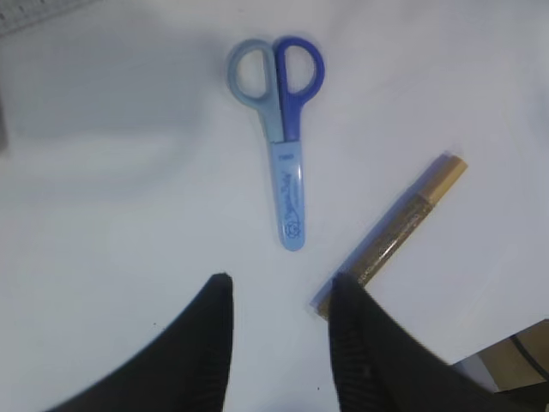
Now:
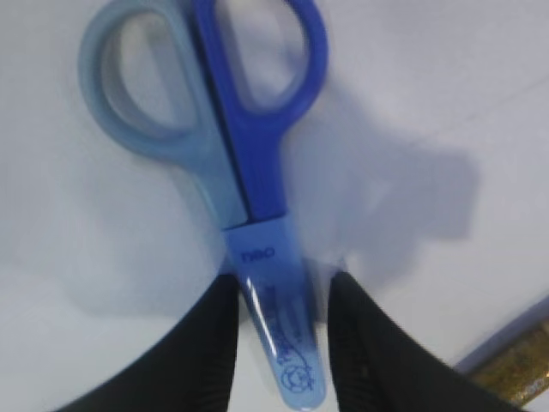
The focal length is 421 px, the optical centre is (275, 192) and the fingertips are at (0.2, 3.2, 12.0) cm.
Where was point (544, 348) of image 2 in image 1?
[418, 201]
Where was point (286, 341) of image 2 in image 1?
[291, 205]
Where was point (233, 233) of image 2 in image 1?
[277, 146]
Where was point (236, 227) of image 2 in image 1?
[278, 143]
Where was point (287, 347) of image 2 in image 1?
[291, 209]
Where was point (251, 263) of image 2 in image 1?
[282, 161]
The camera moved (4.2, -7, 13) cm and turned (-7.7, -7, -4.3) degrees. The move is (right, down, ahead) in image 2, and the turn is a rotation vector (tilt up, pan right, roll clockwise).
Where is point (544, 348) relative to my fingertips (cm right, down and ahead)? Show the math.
Same point in image 1: (418, 201)
Lens distortion: small
Corrected for the turn = (418, 201) rotated by (7.7, 7, 4.3) degrees = (480, 157)
Disparity in y = 157 − 348 = -191 px
Pixels from centre = 157 − 192 = -35 px
Depth = (focal length × move down − pixels from centre × move ahead) ÷ disparity = (421 × (-7) − (-35) × 13) ÷ (-191) = (-2947 − (-455)) ÷ (-191) = -2492 ÷ (-191) = 13.0 cm
Right of the camera = (x − centre x) × depth ÷ focal length = (544 − 275) × 13.0 ÷ 421 = 8.3 cm
Down from the camera = (y − centre y) × depth ÷ focal length = (348 − 192) × 13.0 ÷ 421 = 4.8 cm
From the fingertips = (right, down, depth) − fingertips = (8.3, 4.8, 13.0) − (0.2, 3.2, 12.0) = (8.1, 1.6, 1.0) cm
Between the fingers? no
